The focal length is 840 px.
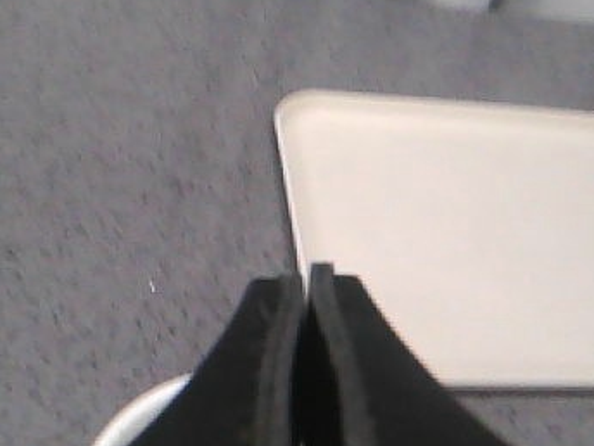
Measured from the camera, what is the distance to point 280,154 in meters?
0.477

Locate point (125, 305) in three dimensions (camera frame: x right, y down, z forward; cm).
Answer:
(-7.9, 3.8, 39.9)

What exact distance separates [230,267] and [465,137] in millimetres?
197

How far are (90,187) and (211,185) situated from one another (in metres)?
0.064

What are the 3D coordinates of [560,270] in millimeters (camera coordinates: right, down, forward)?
(145, 26, 471)

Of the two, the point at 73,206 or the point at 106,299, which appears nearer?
the point at 106,299

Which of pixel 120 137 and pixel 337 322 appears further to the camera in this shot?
pixel 120 137

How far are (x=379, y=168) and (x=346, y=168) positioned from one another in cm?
2.1

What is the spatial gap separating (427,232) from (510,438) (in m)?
0.123

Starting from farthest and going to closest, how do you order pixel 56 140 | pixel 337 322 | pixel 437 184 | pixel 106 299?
pixel 437 184 → pixel 56 140 → pixel 106 299 → pixel 337 322

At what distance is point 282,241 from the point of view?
44.7 centimetres

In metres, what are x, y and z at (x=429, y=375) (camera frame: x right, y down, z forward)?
(0.014, 0.016, 0.092)

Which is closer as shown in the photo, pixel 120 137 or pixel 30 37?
pixel 120 137

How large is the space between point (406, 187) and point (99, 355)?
20.5 cm

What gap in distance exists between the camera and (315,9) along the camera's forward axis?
2.048ft

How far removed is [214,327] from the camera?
1.312 ft

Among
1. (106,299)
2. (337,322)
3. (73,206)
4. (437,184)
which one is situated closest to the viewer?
(337,322)

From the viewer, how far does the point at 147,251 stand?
16.70 inches

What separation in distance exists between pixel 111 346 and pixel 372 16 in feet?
1.175

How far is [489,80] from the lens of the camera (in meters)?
0.602

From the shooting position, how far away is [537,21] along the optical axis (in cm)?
68.5

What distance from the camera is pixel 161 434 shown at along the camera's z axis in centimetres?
7.9

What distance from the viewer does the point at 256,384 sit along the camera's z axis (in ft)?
0.292
